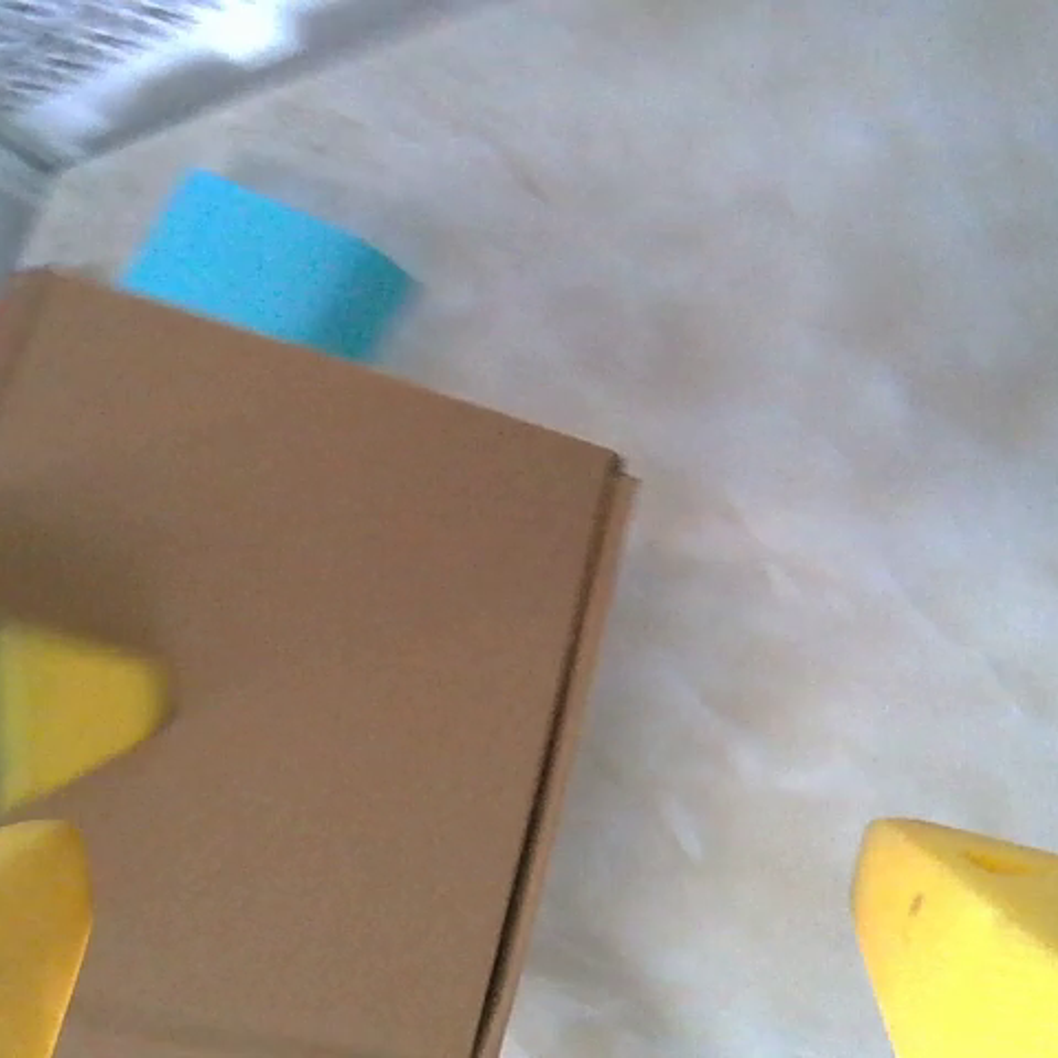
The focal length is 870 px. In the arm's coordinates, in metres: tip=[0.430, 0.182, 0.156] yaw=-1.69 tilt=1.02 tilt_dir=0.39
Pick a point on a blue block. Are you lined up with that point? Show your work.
Blue block: at (283, 265)
Going straight down, the gripper lands at: (871, 880)
Gap right in the picture ≈ -0.199 m
Gap up in the picture ≈ 0.261 m
Picture right, in the arm's axes = (cos(yaw), sin(yaw)) = (cos(-1.69), sin(-1.69)) = (-0.119, -0.993)
Picture up, in the arm's axes = (-sin(yaw), cos(yaw)) = (0.993, -0.119)
Move = gap right × picture right + gap up × picture up = -0.199 × (-0.119, -0.993) + 0.261 × (0.993, -0.119) = (0.283, 0.167) m
Goal = tip + move = (0.430, 0.182) + (0.283, 0.167) = (0.713, 0.349) m
Distance to move = √(0.283² + 0.167²) = 0.329 m
Lined up (within 0.02 m)? 0.329 ≥ 0.02, so no
